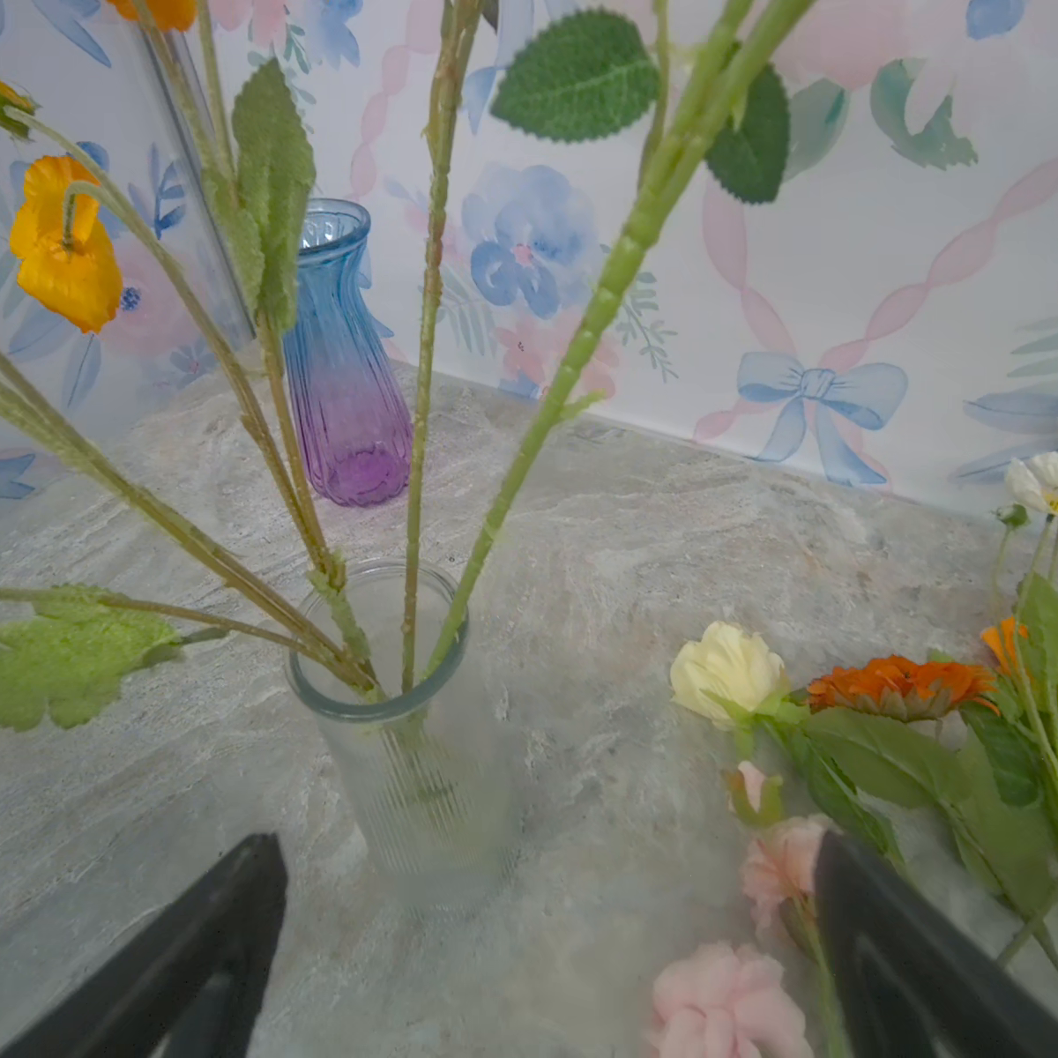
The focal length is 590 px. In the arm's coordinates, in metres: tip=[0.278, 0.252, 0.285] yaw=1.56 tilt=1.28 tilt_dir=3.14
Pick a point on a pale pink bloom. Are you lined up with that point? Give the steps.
Pale pink bloom: at (781, 866)
Spot straight below the gripper: below the picture
Offset right in the picture ≈ 0.117 m
Offset up in the picture ≈ 0.073 m
Picture right, in the arm's axes = (cos(yaw), sin(yaw)) = (cos(1.56), sin(1.56)) = (0.011, 1.000)
Picture up, in the arm's axes = (-sin(yaw), cos(yaw)) = (-1.000, 0.011)
Move = offset right · picture right + offset up · picture up = 0.117 · (0.011, 1.000) + 0.073 · (-1.000, 0.011) = (-0.072, 0.118) m
Target = tip + move = (0.278, 0.252) + (-0.072, 0.118) = (0.206, 0.370) m
Distance to move = √((-0.072)² + 0.118²) = 0.138 m
Lined up (within 0.02 m)? 0.138 ≥ 0.02, so no
